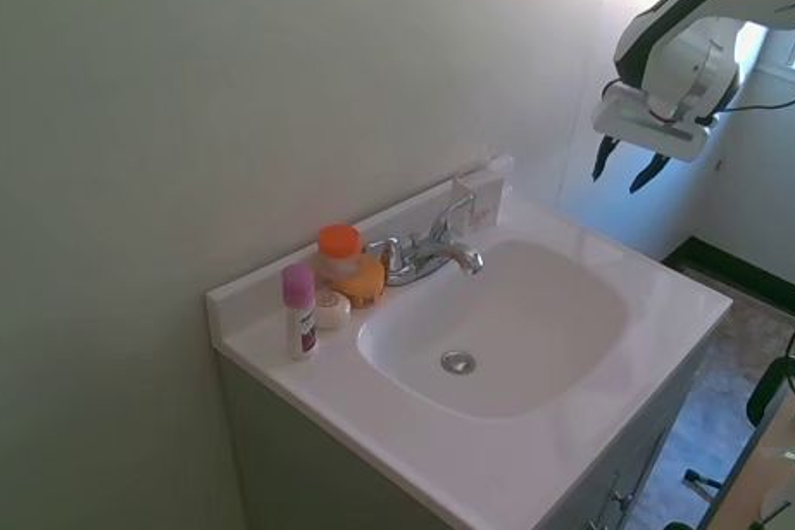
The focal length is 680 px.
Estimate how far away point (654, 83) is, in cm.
95.0
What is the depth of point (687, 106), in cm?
97.3
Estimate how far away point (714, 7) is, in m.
0.800
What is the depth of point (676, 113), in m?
1.078
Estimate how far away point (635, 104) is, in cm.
109.4
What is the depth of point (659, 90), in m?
0.958
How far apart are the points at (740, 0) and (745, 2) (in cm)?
0.6
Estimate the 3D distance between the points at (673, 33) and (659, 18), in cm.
2.9
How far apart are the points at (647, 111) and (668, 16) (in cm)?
25.5
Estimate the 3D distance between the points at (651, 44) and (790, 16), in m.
0.189
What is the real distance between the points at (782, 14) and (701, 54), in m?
0.181
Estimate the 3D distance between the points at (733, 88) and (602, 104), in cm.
21.7
